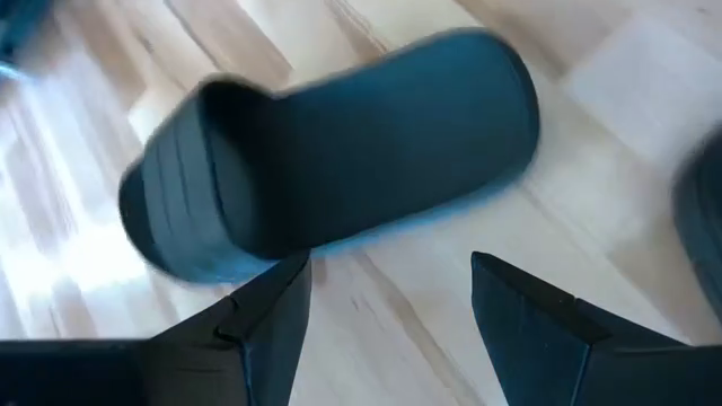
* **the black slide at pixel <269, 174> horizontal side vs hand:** left
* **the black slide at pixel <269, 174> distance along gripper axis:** 0.088m
